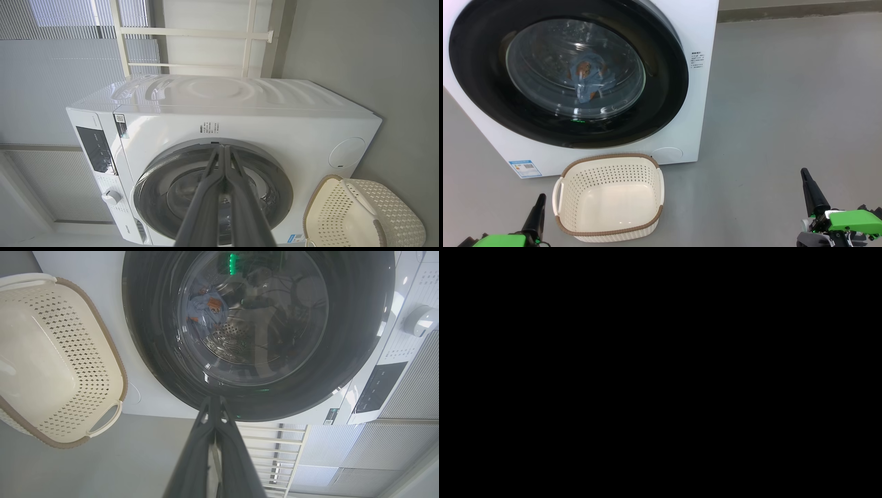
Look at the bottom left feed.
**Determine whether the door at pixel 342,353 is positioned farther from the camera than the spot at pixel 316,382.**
No

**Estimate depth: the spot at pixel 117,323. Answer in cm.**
36.4 centimetres

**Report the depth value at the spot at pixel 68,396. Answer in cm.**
39.6 centimetres

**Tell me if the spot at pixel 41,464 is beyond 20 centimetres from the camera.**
Yes

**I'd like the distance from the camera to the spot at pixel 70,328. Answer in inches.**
13.9 inches

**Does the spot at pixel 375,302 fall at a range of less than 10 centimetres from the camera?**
No

